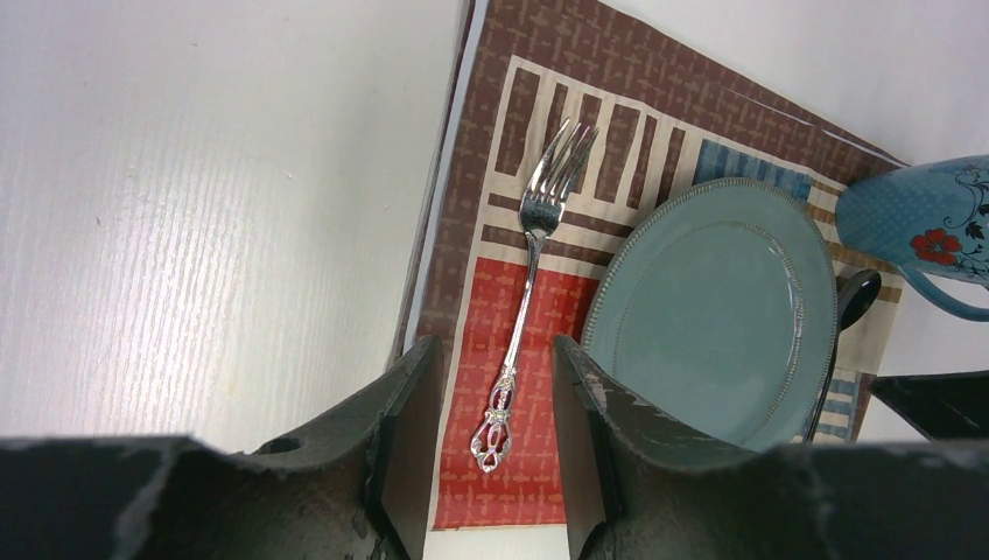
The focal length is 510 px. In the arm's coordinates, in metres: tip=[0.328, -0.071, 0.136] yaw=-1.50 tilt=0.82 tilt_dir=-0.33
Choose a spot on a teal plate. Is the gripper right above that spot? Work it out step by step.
Teal plate: pixel (709, 329)
Where the gripper would land: (406, 286)
Gap right in the picture: about 0.205 m
Gap up in the picture: about -0.043 m
Picture right, in the arm's axes = (cos(yaw), sin(yaw)) = (cos(-1.50), sin(-1.50)) = (0.071, -0.997)
Picture up, in the arm's axes = (-sin(yaw), cos(yaw)) = (0.997, 0.071)
Move = gap right * picture right + gap up * picture up = 0.205 * (0.071, -0.997) + (-0.043) * (0.997, 0.071) = (-0.028, -0.207) m
Goal = tip + move = (0.328, -0.071) + (-0.028, -0.207) = (0.300, -0.278) m
Length of the move = sqrt((-0.028)^2 + (-0.207)^2) = 0.209 m
Lined up (within 0.02 m)? 0.209 >= 0.02, so no
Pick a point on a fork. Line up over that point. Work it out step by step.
Fork: pixel (561, 163)
Where the gripper would land: (406, 286)
Gap right in the picture: about 0.089 m
Gap up in the picture: about 0.065 m
Picture right, in the arm's axes = (cos(yaw), sin(yaw)) = (cos(-1.50), sin(-1.50)) = (0.071, -0.997)
Picture up, in the arm's axes = (-sin(yaw), cos(yaw)) = (0.997, 0.071)
Move = gap right * picture right + gap up * picture up = 0.089 * (0.071, -0.997) + 0.065 * (0.997, 0.071) = (0.071, -0.084) m
Goal = tip + move = (0.328, -0.071) + (0.071, -0.084) = (0.399, -0.155) m
Length of the move = sqrt(0.071^2 + (-0.084)^2) = 0.110 m
Already lined up (within 0.02 m)? 0.110 >= 0.02, so no
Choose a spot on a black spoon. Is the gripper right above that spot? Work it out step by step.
Black spoon: pixel (860, 291)
Where the gripper would land: (406, 286)
Gap right in the picture: about 0.350 m
Gap up in the picture: about -0.026 m
Picture right, in the arm's axes = (cos(yaw), sin(yaw)) = (cos(-1.50), sin(-1.50)) = (0.071, -0.997)
Picture up, in the arm's axes = (-sin(yaw), cos(yaw)) = (0.997, 0.071)
Move = gap right * picture right + gap up * picture up = 0.350 * (0.071, -0.997) + (-0.026) * (0.997, 0.071) = (-0.001, -0.351) m
Goal = tip + move = (0.328, -0.071) + (-0.001, -0.351) = (0.327, -0.422) m
Length of the move = sqrt((-0.001)^2 + (-0.351)^2) = 0.351 m
Lined up (within 0.02 m)? 0.351 >= 0.02, so no
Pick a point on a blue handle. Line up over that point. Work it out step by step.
Blue handle: pixel (928, 291)
Where the gripper would land: (406, 286)
Gap right in the picture: about 0.384 m
Gap up in the picture: about -0.023 m
Picture right, in the arm's axes = (cos(yaw), sin(yaw)) = (cos(-1.50), sin(-1.50)) = (0.071, -0.997)
Picture up, in the arm's axes = (-sin(yaw), cos(yaw)) = (0.997, 0.071)
Move = gap right * picture right + gap up * picture up = 0.384 * (0.071, -0.997) + (-0.023) * (0.997, 0.071) = (0.004, -0.384) m
Goal = tip + move = (0.328, -0.071) + (0.004, -0.384) = (0.332, -0.455) m
Length of the move = sqrt(0.004^2 + (-0.384)^2) = 0.384 m
Already lined up (within 0.02 m)? 0.384 >= 0.02, so no
